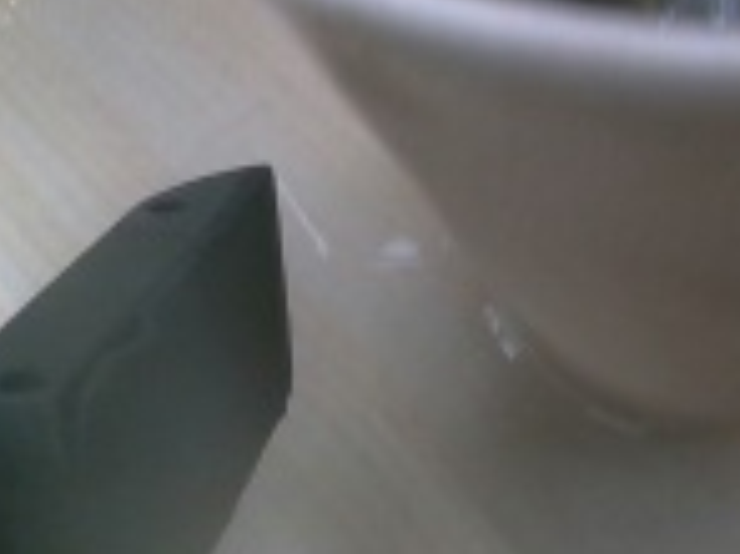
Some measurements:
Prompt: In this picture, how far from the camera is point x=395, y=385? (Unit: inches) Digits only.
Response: 4.9

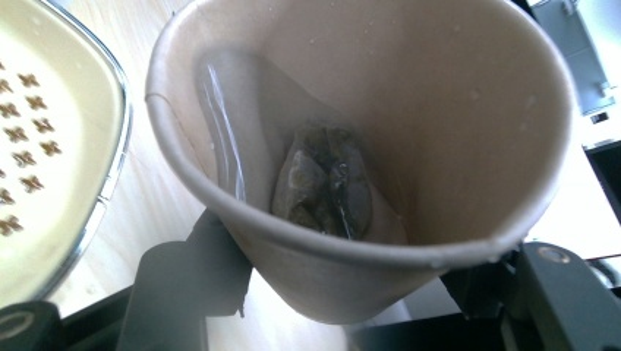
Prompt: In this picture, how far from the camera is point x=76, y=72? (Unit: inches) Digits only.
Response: 5.9

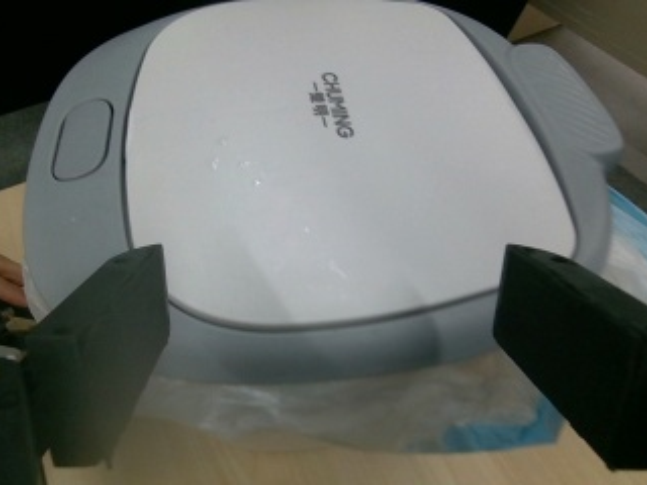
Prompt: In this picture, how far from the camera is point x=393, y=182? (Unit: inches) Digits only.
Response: 5.9

